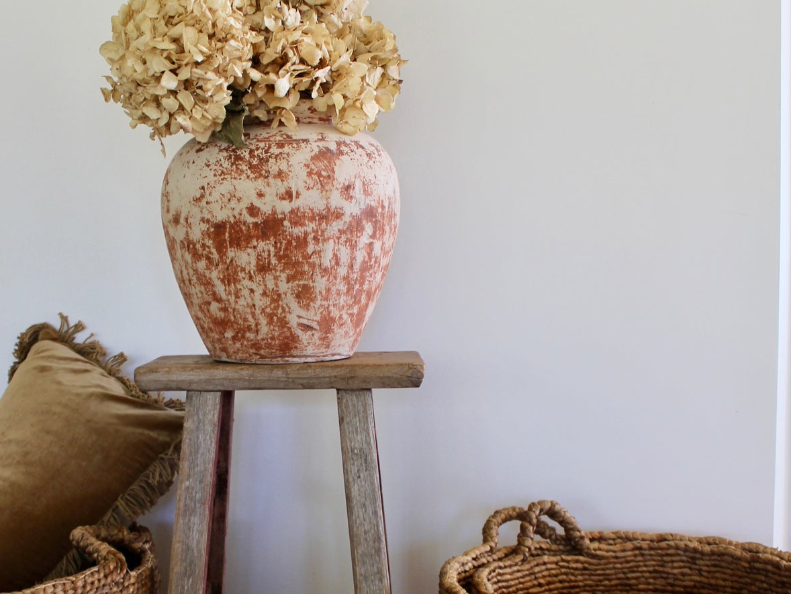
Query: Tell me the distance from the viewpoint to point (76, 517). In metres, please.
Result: Approximately 1.683m.
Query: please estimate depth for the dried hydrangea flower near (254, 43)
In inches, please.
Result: Approximately 57.0in.
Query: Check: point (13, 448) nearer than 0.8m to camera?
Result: No.
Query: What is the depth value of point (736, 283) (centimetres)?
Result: Approximately 180.9cm.
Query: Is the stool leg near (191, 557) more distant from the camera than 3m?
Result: No.
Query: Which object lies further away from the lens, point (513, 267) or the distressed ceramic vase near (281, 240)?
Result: Point (513, 267).
